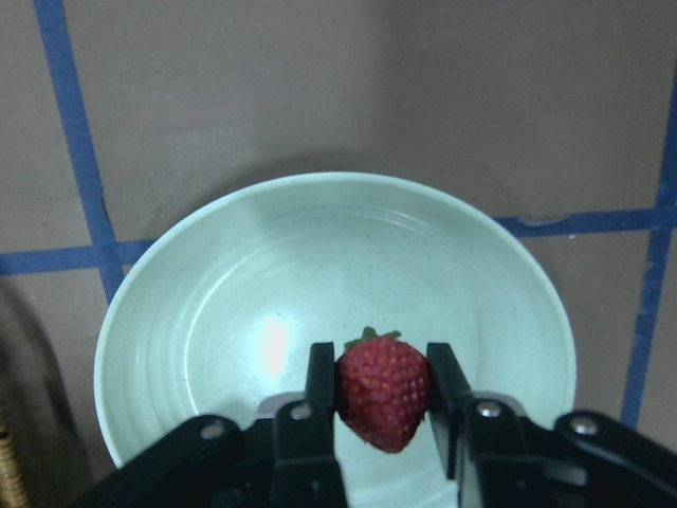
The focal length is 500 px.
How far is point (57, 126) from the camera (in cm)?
18.7
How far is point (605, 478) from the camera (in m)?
0.095
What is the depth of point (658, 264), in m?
0.219
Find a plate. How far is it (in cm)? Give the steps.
Position in the image: (290, 264)
Edge pixels: (101, 329), (552, 288)
Size in pixels = sqrt((552 - 101)^2 + (329 - 288)^2) = 453 px
True size: about 17.4 cm
Distance = focal length * true size / size in pixels = 500 * 17.4 / 453 = 19.2 cm
